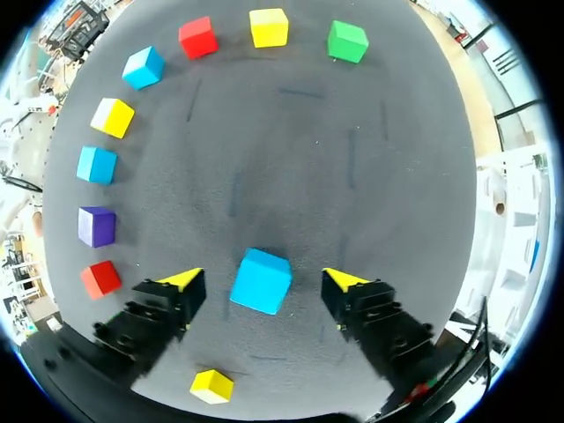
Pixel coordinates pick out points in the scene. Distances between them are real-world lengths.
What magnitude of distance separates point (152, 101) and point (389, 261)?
255mm

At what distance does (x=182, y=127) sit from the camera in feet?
0.42

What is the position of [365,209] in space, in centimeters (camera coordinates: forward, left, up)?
(12.7, -7.1, -0.3)

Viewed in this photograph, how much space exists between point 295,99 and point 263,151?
51 millimetres

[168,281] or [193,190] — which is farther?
[193,190]

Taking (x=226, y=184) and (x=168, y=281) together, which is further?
(x=226, y=184)

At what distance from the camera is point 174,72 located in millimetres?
130

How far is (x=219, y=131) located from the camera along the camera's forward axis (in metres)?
0.13

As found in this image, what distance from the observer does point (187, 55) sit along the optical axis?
129 mm

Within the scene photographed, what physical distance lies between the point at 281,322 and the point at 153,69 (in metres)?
0.25

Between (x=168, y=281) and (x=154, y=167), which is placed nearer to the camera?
(x=168, y=281)

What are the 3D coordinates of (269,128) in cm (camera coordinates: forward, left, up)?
(12.8, 0.1, 5.6)

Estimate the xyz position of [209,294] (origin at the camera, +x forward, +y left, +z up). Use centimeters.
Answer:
(13.0, 4.8, -7.1)

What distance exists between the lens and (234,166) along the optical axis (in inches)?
5.07

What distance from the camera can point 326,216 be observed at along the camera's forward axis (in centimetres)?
12.8

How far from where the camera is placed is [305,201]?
128 mm

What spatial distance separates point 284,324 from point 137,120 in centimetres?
22.5

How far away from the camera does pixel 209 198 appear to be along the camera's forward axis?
0.425 feet

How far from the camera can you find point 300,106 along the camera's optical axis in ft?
0.42

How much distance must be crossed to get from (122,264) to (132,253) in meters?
0.02

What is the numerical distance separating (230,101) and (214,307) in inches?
6.52
